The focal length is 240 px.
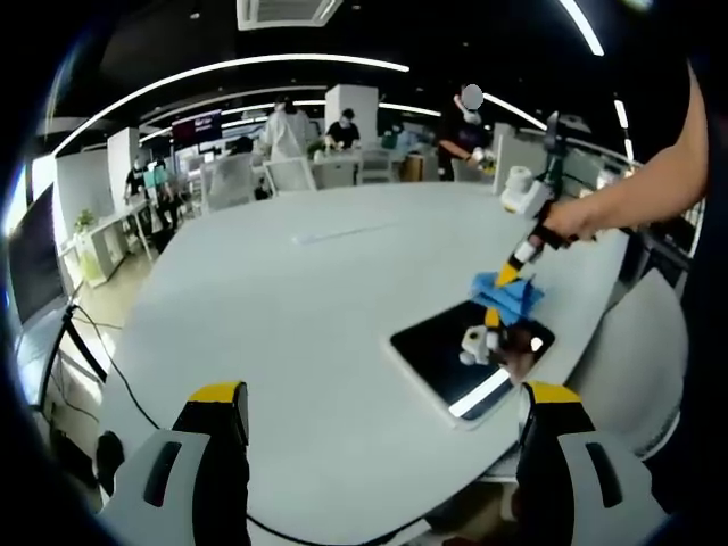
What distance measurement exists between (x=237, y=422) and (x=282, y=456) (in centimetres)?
16.1

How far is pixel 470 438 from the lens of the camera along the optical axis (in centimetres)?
19.7

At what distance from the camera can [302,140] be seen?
2.09m

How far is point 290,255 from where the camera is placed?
536 mm

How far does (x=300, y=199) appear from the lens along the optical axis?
3.239 ft

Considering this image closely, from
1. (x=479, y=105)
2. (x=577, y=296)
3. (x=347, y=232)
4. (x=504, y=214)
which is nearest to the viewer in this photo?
(x=577, y=296)

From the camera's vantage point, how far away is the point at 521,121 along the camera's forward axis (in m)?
4.32

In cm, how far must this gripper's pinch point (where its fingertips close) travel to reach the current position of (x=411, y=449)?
14.0

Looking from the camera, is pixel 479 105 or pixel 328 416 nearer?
pixel 328 416

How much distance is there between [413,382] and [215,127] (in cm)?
300.2

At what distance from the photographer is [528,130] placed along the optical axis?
4462mm

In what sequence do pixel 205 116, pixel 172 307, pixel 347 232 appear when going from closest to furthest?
pixel 172 307
pixel 347 232
pixel 205 116

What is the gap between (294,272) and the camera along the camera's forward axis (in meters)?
0.47

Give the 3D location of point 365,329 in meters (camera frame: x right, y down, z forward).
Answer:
(-0.016, 0.073, 0.340)

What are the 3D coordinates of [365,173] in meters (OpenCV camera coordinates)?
(-0.157, -1.471, 3.182)

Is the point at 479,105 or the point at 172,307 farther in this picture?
the point at 479,105

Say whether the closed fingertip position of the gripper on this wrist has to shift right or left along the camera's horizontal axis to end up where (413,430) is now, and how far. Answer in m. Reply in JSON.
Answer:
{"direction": "right", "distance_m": 0.040}

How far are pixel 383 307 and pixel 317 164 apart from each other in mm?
2809

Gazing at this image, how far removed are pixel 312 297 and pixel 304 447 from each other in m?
0.25

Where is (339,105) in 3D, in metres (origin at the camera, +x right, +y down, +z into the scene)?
(-0.872, -4.033, 4.551)

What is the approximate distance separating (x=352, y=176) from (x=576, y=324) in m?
3.05

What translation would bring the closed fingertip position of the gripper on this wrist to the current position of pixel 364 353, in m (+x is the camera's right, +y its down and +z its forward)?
(-0.013, 0.046, 0.177)

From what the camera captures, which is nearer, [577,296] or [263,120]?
[577,296]

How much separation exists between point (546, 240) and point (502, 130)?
6.45m

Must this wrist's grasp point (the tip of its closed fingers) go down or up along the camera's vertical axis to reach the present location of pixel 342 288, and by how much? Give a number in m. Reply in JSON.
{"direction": "up", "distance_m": 0.032}

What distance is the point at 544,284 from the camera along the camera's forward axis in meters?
0.44

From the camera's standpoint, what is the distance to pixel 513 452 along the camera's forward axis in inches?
6.86
